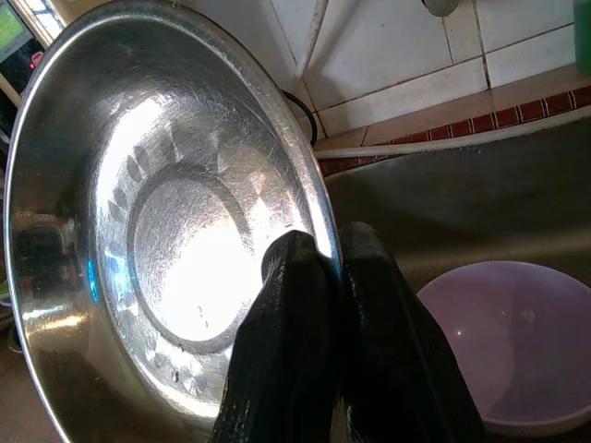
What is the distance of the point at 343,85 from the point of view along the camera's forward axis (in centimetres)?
42.3

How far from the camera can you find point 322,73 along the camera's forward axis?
1.384 feet

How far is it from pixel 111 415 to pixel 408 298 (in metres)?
0.152

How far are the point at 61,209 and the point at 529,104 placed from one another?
0.355 m

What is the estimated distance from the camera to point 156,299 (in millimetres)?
162

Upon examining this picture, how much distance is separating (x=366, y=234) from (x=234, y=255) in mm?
63

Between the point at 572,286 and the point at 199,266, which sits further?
the point at 572,286

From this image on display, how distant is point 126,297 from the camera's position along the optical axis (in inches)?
6.83

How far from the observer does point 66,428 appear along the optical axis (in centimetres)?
15.0

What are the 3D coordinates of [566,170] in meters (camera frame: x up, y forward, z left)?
(0.037, 0.306, -0.226)

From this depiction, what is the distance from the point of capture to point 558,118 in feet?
0.946

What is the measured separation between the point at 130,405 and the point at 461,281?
28.5 cm

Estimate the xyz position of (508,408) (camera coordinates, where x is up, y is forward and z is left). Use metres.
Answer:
(-0.129, 0.245, -0.143)

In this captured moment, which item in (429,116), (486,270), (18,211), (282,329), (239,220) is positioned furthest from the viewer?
(429,116)

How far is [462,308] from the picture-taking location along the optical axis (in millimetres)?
320

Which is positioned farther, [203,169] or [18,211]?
[18,211]

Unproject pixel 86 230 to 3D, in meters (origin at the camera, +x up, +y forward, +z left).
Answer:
(-0.007, 0.179, 0.101)

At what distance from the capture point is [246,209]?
0.128m

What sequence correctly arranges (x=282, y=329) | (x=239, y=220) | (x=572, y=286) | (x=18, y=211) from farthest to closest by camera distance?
(x=572, y=286) → (x=18, y=211) → (x=239, y=220) → (x=282, y=329)

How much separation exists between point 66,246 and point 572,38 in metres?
0.430

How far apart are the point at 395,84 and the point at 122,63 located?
1.098 feet

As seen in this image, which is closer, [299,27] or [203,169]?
[203,169]

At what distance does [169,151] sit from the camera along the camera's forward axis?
14.9 centimetres
